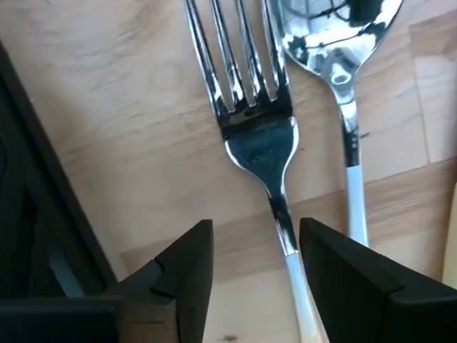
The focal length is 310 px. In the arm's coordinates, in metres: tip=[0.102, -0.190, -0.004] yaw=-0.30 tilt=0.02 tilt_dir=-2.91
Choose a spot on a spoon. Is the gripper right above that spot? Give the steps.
Spoon: at (333, 30)
Spot straight below the gripper: (252, 217)
Gap right in the image ≈ 0.022 m
Gap up in the image ≈ 0.065 m
Image right, in the arm's axes = (cos(yaw), sin(yaw)) = (cos(-0.30), sin(-0.30)) = (0.955, -0.296)
Image up, in the arm's axes = (-sin(yaw), cos(yaw)) = (0.296, 0.955)
Move = gap right × image right + gap up × image up = 0.022 × (0.955, -0.296) + 0.065 × (0.296, 0.955) = (0.040, 0.056) m
Goal = tip + move = (0.102, -0.190) + (0.040, 0.056) = (0.142, -0.134) m
Length of the move = √(0.040² + 0.056²) = 0.069 m
Lined up (within 0.02 m)? 0.069 ≥ 0.02, so no
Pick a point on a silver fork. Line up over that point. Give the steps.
Silver fork: at (257, 124)
Spot straight below the gripper: (252, 217)
Gap right in the image ≈ 0.000 m
Gap up in the image ≈ 0.036 m
Image right, in the arm's axes = (cos(yaw), sin(yaw)) = (cos(-0.30), sin(-0.30)) = (0.955, -0.296)
Image up, in the arm's axes = (-sin(yaw), cos(yaw)) = (0.296, 0.955)
Move = gap right × image right + gap up × image up = 0.000 × (0.955, -0.296) + 0.036 × (0.296, 0.955) = (0.011, 0.034) m
Goal = tip + move = (0.102, -0.190) + (0.011, 0.034) = (0.113, -0.156) m
Length of the move = √(0.011² + 0.034²) = 0.036 m
Lined up to begin with (within 0.02 m)? 0.036 ≥ 0.02, so no
